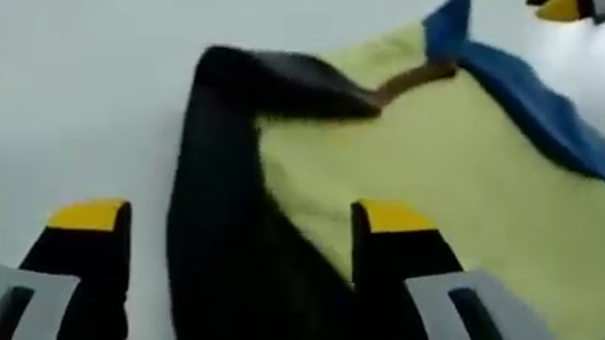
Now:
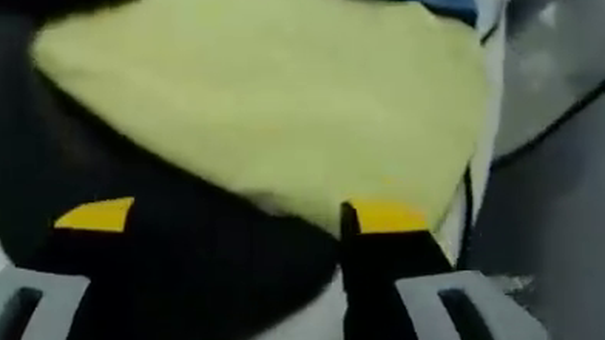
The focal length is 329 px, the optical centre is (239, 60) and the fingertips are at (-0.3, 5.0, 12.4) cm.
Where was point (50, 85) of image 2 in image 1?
[275, 212]
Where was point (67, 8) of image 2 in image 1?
[293, 106]
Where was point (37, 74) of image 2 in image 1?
[265, 195]
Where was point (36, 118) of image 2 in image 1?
[264, 244]
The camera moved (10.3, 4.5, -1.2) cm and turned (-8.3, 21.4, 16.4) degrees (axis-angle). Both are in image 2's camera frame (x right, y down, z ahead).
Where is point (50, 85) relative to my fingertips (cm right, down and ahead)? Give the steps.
Match in image 1: (275, 212)
Lens distortion: too large to triangulate
Depth by eye ≈ 20.1 cm
Right of the camera ≈ -13.2 cm
Down from the camera ≈ 1.7 cm
Offset = (right, down, depth) - fingertips = (-13.2, 1.7, 20.1) - (-0.3, 5.0, 12.4) = (-12.9, -3.3, 7.7) cm
Would the fingertips close on that exact spot? no
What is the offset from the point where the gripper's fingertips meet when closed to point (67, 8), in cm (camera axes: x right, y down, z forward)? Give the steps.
Match in image 1: (293, 106)
Lens distortion: too large to triangulate
Depth by eye ≈ 25.8 cm
Right of the camera ≈ -15.2 cm
Down from the camera ≈ -4.6 cm
Offset = (right, down, depth) - fingertips = (-15.2, -4.6, 25.8) - (-0.3, 5.0, 12.4) = (-14.9, -9.6, 13.4) cm
Would the fingertips close on that exact spot? no
